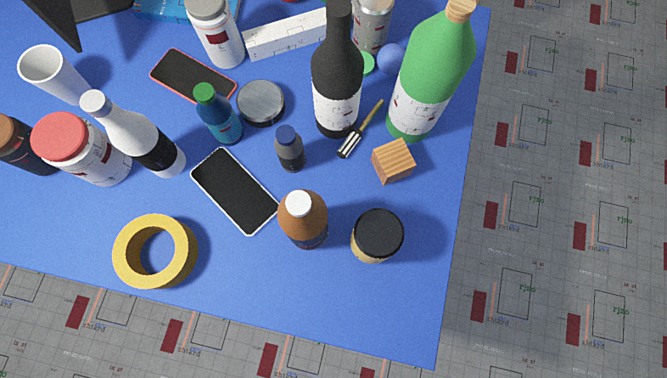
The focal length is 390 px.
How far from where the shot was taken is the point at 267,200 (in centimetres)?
67.8

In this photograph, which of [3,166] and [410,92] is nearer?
[410,92]

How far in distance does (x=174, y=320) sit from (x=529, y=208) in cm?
127.0

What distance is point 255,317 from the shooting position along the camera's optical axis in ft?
2.089

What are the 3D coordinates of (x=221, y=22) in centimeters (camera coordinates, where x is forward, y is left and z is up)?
(63.0, 18.0, 26.8)

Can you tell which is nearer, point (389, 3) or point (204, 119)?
point (204, 119)

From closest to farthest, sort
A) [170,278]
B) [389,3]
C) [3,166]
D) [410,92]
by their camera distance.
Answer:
[410,92] < [170,278] < [389,3] < [3,166]

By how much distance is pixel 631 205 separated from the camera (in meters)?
1.388

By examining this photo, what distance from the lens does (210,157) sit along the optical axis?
0.697m

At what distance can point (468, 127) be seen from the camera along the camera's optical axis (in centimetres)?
72.3

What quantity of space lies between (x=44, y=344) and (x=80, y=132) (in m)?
1.058

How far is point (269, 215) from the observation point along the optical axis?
0.671 meters

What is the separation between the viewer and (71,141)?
0.563 meters

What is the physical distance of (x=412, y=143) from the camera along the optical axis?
0.714 metres

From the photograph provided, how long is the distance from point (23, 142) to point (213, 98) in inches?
11.88

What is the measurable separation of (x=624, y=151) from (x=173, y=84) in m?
1.561

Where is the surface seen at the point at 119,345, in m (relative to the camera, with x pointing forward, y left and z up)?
(1.267, 0.679, -0.495)
